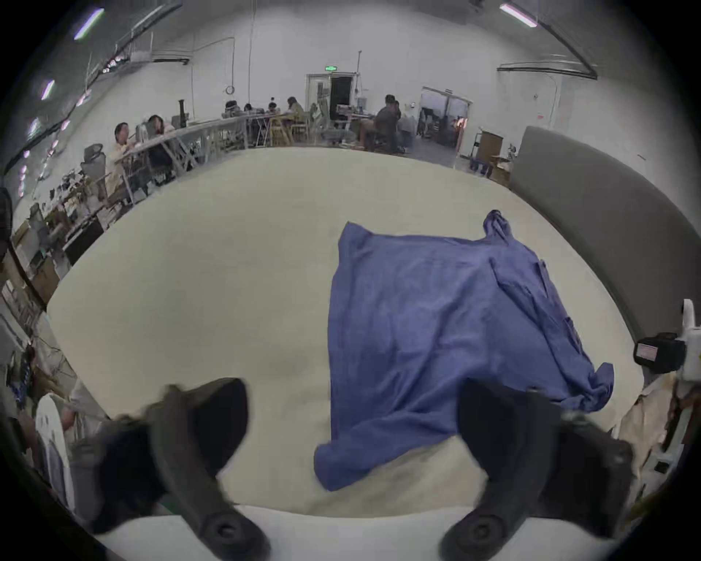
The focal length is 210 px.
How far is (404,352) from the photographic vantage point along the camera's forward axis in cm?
23.5

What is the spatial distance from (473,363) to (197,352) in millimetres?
344

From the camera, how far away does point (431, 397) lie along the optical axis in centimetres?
19.5

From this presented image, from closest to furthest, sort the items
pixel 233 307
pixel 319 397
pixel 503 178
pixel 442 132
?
pixel 319 397 → pixel 233 307 → pixel 503 178 → pixel 442 132

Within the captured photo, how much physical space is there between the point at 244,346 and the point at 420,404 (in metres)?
0.21

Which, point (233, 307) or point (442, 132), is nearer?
point (233, 307)

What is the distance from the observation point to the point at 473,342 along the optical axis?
0.24 metres

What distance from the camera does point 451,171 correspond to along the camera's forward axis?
1062 mm

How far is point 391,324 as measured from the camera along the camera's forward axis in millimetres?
263

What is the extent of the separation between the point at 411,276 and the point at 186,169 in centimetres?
150.6

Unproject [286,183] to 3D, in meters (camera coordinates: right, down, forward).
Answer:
(-0.212, -0.325, 0.619)

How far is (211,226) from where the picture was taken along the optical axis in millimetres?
410

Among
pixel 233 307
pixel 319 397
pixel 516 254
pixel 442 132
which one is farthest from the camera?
pixel 442 132

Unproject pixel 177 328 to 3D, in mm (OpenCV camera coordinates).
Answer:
(-245, 67, 222)

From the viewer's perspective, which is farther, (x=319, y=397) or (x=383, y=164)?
(x=383, y=164)

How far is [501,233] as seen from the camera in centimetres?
44.9

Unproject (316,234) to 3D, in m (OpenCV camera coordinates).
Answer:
(-0.068, -0.093, 0.401)

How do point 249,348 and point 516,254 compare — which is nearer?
point 249,348

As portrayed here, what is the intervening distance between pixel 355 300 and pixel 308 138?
5730mm

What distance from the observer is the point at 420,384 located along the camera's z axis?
21.1 cm

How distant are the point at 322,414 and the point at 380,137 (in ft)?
15.49

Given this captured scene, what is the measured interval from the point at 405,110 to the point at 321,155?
642.4 cm

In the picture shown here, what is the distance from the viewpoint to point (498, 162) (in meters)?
3.46
